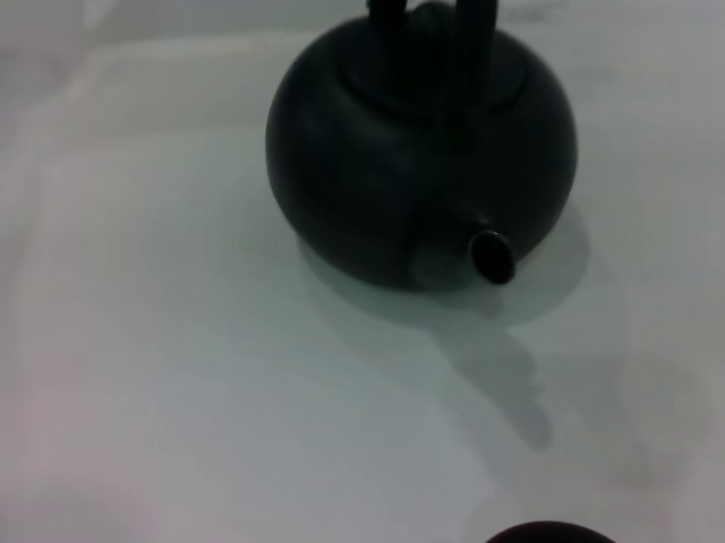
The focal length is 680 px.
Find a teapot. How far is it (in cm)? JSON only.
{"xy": [419, 158], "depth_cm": 25.1}
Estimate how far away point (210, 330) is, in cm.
29.5
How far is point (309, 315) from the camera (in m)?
0.304
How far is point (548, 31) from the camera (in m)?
0.474
